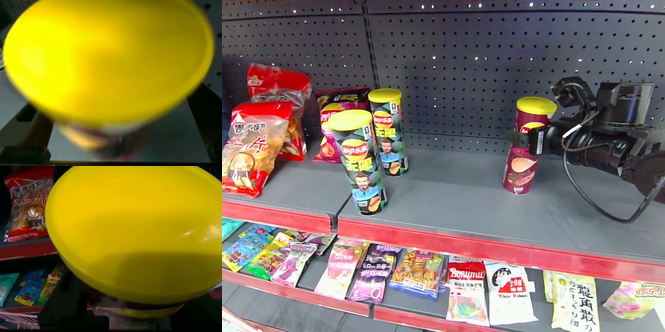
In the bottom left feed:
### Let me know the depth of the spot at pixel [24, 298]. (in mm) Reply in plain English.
In camera coordinates, the spot at pixel [24, 298] has a depth of 785 millimeters.

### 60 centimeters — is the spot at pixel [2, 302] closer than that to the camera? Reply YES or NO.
NO

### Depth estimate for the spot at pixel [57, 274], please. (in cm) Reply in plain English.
In this image, the depth of the spot at pixel [57, 274] is roughly 87.0 centimeters.

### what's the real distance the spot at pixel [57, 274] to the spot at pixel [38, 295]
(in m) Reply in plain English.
The real-world distance between the spot at pixel [57, 274] and the spot at pixel [38, 295] is approximately 0.151 meters.

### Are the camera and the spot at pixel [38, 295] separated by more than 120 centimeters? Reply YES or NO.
NO

